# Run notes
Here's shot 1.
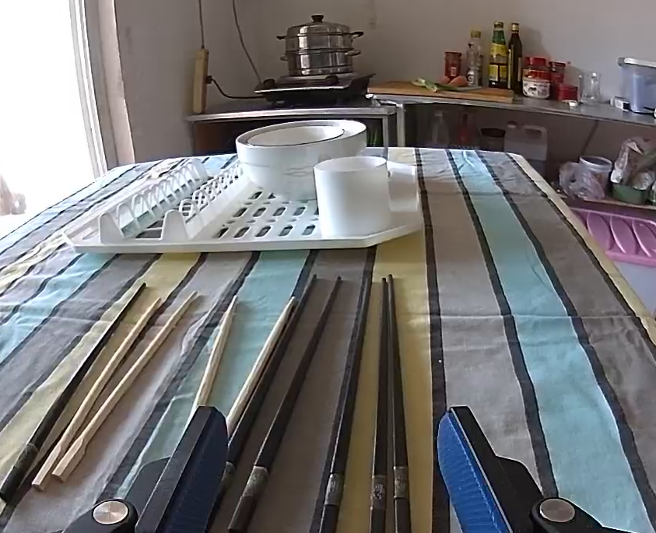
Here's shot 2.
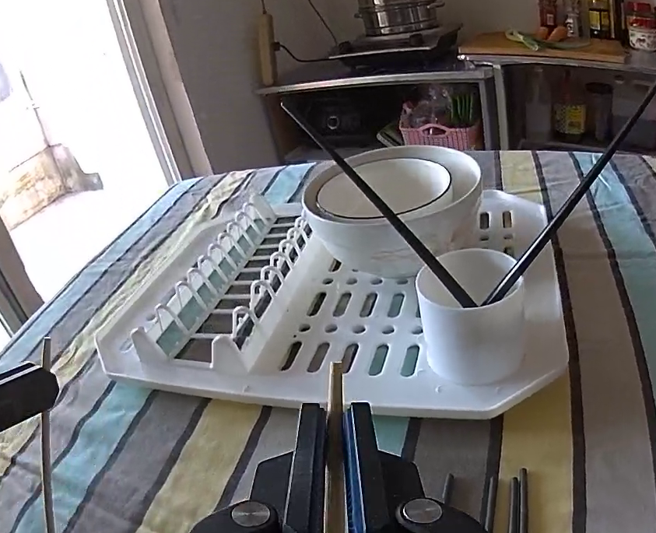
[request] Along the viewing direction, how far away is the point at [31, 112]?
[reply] 3084mm
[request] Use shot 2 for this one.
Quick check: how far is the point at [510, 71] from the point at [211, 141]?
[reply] 870mm
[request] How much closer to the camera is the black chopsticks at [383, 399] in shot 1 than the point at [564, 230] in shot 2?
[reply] 171mm
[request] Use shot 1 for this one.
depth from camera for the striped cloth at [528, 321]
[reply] 309mm
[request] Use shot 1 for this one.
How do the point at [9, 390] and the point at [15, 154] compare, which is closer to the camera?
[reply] the point at [9, 390]
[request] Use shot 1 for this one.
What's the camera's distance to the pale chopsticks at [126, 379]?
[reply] 272mm
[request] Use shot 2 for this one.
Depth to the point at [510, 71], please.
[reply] 1189mm
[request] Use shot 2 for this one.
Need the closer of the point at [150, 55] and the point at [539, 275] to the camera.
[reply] the point at [539, 275]
